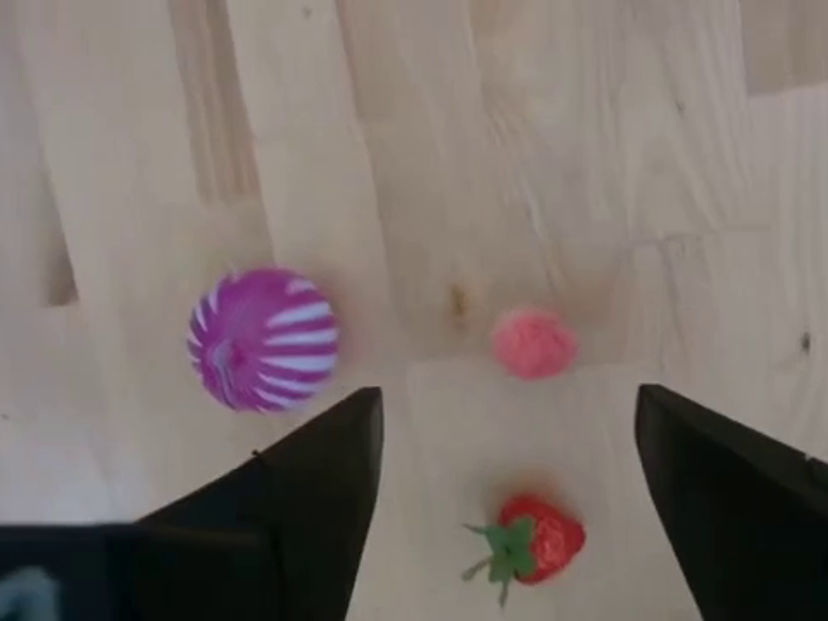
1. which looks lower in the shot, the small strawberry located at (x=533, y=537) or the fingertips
the small strawberry located at (x=533, y=537)
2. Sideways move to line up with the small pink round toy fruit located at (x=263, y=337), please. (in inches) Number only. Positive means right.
-3.0
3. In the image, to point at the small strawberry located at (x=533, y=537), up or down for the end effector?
down
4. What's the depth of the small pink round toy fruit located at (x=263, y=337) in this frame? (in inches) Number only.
7.5
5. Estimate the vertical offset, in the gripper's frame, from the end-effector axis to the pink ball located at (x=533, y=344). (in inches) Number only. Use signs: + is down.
1.0
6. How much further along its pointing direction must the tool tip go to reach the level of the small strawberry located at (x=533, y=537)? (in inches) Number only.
2.7
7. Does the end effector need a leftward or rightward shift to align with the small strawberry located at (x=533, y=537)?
right
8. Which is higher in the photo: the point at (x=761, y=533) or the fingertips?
the fingertips
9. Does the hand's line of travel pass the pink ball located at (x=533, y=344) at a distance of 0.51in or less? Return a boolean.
false
